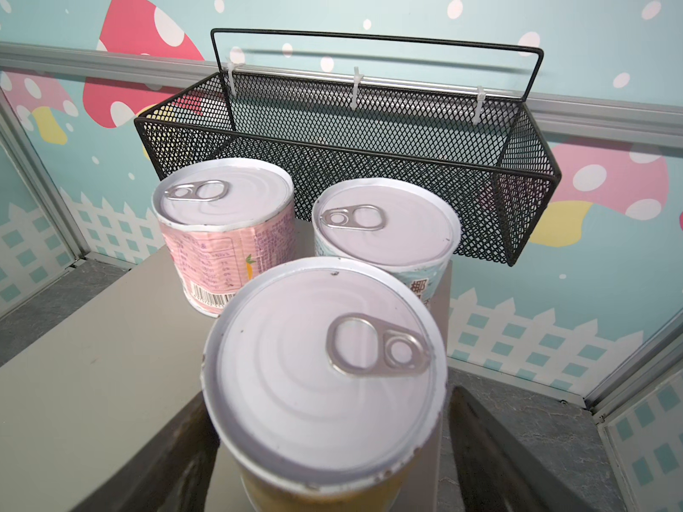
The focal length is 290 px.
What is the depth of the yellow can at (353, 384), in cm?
7.8
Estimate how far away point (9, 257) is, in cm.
63.3
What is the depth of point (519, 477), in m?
0.060
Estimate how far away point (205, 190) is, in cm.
16.2
